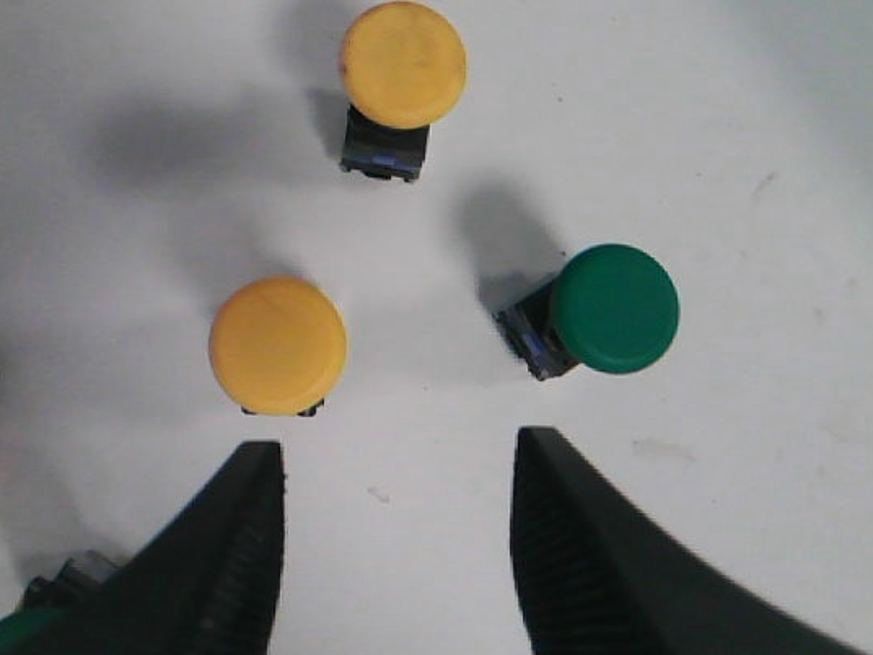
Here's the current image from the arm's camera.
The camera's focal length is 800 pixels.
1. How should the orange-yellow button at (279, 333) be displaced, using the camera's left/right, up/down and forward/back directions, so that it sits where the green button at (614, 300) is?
99 mm right, 9 mm up, 9 mm forward
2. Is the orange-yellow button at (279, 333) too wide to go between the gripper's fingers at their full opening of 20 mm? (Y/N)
Y
